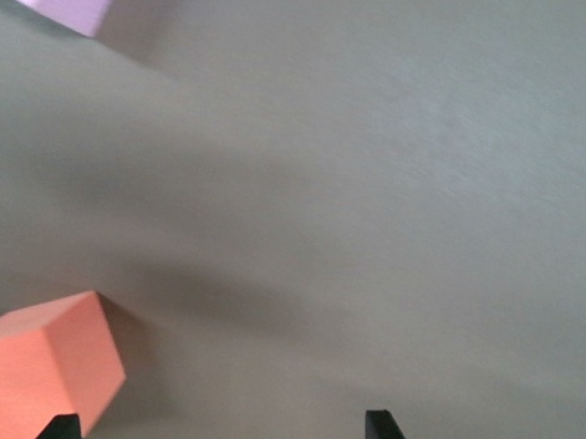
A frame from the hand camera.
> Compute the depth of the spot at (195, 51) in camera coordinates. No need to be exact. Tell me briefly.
25 centimeters, roughly.
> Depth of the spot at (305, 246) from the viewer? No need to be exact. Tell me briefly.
About 27 centimeters.
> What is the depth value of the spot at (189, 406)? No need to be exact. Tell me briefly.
Depth: 29 centimeters.
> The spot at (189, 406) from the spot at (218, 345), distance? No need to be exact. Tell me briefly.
Around 4 centimeters.
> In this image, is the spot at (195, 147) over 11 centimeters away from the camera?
Yes.
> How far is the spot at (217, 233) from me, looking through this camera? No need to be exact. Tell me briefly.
Estimated at 27 centimeters.
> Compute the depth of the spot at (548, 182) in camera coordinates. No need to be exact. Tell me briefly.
Depth: 26 centimeters.
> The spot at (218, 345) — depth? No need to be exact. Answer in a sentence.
The depth is 28 centimeters.
